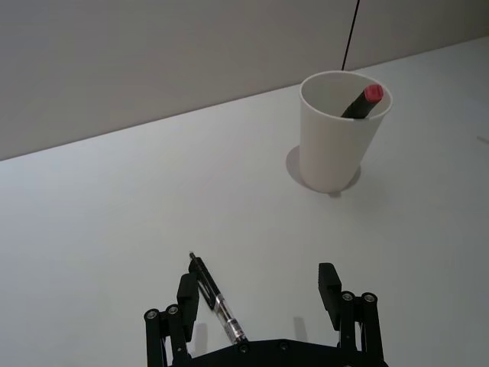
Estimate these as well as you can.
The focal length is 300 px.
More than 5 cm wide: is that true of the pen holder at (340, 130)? yes
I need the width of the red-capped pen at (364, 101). 1.5 cm
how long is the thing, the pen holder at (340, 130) 12.2 cm
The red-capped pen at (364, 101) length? 3.7 cm
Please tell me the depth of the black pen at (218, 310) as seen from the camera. 25.5 cm
